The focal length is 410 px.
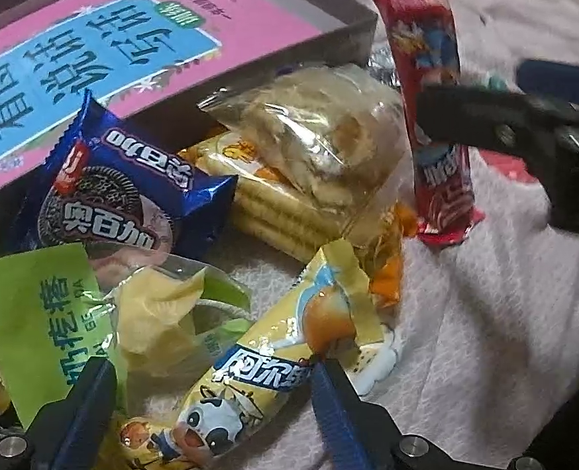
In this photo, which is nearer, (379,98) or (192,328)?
(192,328)

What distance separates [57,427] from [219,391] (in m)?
0.047

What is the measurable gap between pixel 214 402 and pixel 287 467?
4.0cm

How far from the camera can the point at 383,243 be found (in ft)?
0.466

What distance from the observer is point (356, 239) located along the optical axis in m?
0.140

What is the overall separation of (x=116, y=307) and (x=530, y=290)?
165 mm

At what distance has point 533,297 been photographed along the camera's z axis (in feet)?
0.506

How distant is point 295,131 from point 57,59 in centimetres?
18.2

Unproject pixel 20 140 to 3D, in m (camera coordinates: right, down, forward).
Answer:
(-0.137, -0.053, 0.175)

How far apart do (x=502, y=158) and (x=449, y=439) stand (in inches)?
5.49

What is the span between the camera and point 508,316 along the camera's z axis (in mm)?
150

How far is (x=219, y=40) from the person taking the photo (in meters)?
0.228

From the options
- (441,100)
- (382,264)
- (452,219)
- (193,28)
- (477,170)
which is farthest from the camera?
(193,28)

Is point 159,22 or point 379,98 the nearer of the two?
point 379,98

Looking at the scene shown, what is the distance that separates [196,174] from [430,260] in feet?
0.324

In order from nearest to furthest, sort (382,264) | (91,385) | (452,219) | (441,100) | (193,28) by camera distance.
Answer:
(91,385) → (441,100) → (382,264) → (452,219) → (193,28)

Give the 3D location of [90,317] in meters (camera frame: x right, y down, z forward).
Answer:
(-0.063, 0.026, 0.118)

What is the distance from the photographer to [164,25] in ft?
0.774

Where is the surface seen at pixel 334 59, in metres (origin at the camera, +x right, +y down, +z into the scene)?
(0.027, -0.095, 0.208)

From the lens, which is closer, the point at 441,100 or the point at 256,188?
the point at 441,100

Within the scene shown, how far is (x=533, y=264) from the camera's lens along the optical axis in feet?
0.527

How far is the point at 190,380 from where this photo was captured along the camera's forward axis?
12.7cm

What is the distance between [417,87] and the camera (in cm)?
13.5
